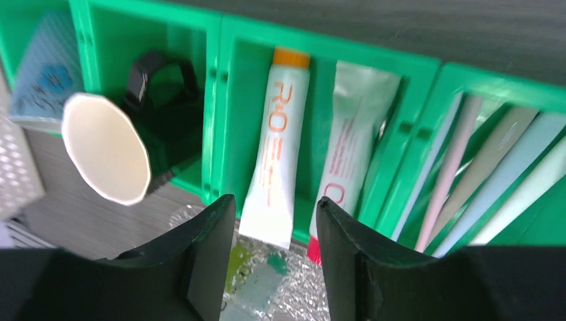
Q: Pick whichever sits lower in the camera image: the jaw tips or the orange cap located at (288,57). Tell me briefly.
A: In the camera image, the jaw tips appear lower than the orange cap located at (288,57).
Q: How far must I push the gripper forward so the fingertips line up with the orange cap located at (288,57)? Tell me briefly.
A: Still 109 mm.
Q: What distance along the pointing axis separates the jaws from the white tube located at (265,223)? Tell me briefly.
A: Looks like 41 mm.
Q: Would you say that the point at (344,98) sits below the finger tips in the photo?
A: No.
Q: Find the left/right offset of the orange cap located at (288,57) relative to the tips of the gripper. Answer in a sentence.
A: I'd say 9 mm right.
